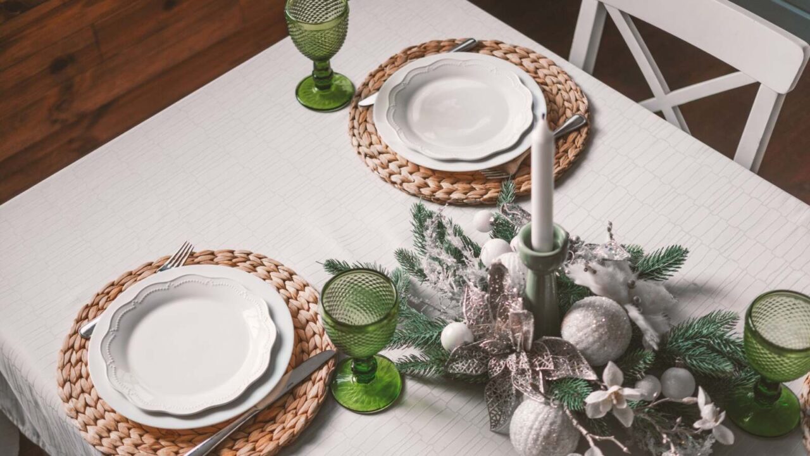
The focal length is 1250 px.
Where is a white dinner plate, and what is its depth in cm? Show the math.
Position in the image: (212, 412)
Edges: (94, 384), (292, 321)
Size in pixels = √((292 - 94)² + (384 - 321)²) = 208 px
Actual size ≈ 27.0 cm
Distance = focal length × actual size / size in pixels = 1250 × 27.0 / 208 = 162.3 cm
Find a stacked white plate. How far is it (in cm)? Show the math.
Position in the image: (191, 347)
Edges: (91, 375), (292, 320)
Size in pixels = √((292 - 91)² + (375 - 320)²) = 208 px
Actual size ≈ 27.6 cm
Distance = focal length × actual size / size in pixels = 1250 × 27.6 / 208 = 165.9 cm
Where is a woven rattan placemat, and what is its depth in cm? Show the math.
Position in the image: (178, 442)
Edges: (64, 401), (331, 342)
Size in pixels = √((331 - 64)² + (401 - 342)²) = 273 px
Actual size ≈ 35.4 cm
Distance = focal length × actual size / size in pixels = 1250 × 35.4 / 273 = 162.1 cm
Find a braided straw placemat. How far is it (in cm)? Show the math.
Position in the image: (467, 181)
Edges: (355, 150), (587, 104)
Size in pixels = √((587 - 355)² + (150 - 104)²) = 237 px
Actual size ≈ 36.3 cm
Distance = focal length × actual size / size in pixels = 1250 × 36.3 / 237 = 191.5 cm
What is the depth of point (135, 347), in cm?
166.3
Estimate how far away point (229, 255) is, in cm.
178.8
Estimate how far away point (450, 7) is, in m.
2.197
